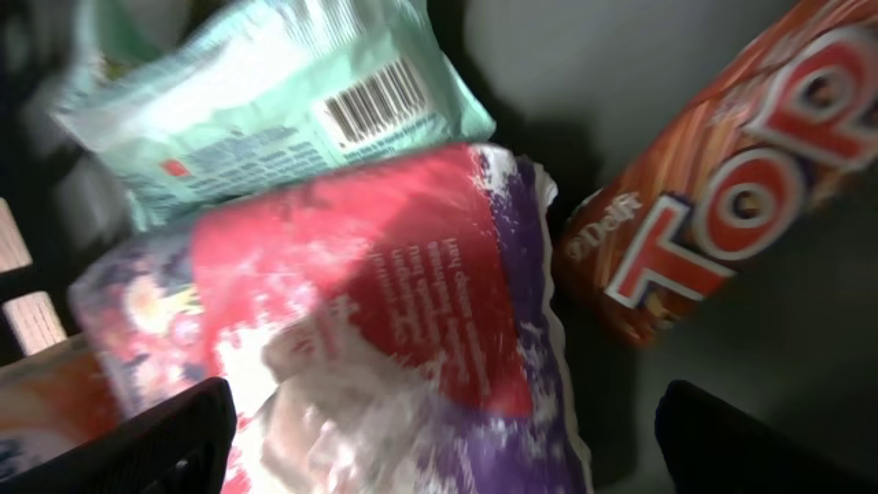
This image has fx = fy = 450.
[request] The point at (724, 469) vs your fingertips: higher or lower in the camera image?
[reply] lower
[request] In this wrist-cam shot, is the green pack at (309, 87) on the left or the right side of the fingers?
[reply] left
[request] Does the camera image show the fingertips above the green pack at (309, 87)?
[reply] no
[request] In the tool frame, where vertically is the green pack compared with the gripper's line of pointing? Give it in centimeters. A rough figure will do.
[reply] up 6 centimeters
